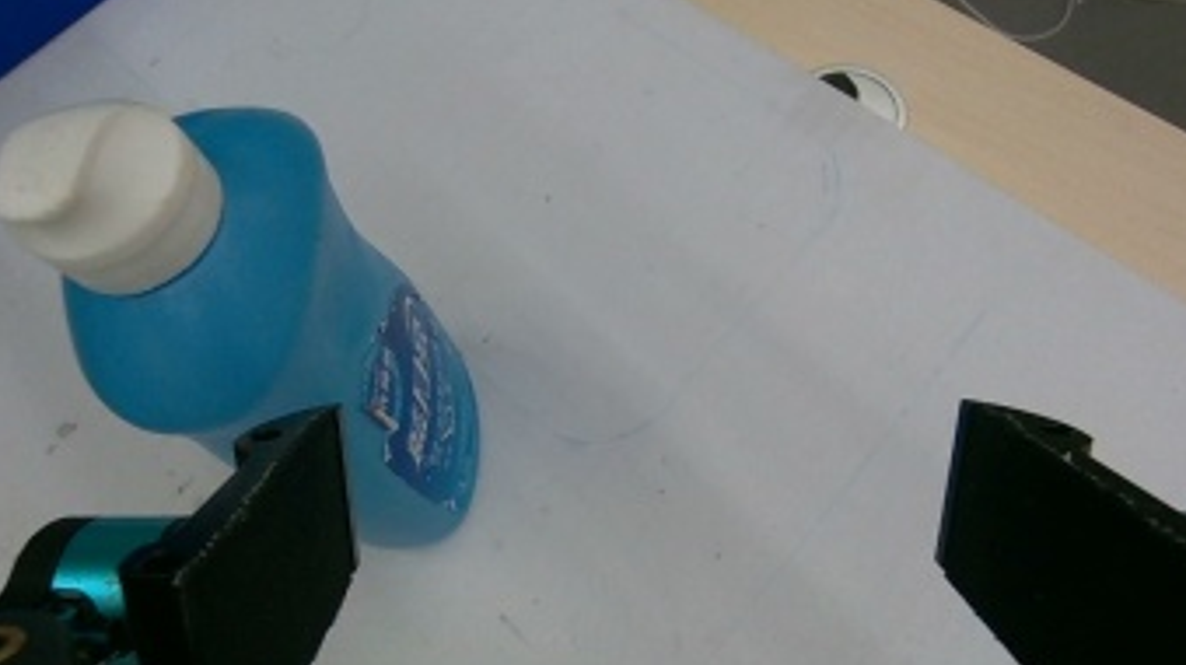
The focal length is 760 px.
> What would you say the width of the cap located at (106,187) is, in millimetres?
about 30 mm
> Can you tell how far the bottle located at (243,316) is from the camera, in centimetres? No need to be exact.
about 14 cm
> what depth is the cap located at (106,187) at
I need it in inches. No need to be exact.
about 5 in
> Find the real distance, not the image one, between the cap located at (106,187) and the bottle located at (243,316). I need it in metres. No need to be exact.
about 0.03 m
